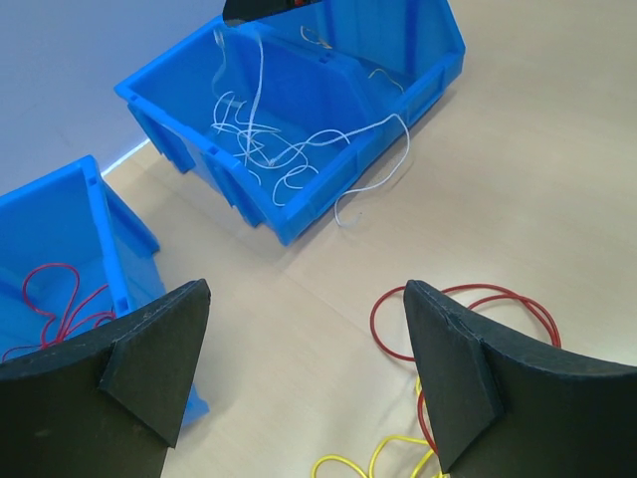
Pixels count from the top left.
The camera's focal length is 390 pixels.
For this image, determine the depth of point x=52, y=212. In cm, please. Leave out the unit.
36.1
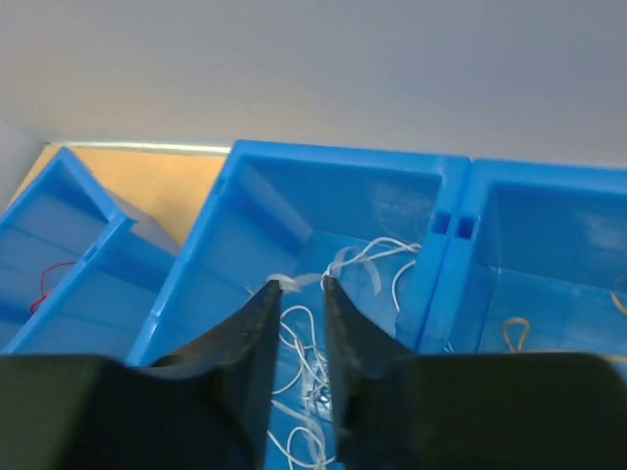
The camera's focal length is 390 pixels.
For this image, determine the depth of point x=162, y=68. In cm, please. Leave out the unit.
33.9
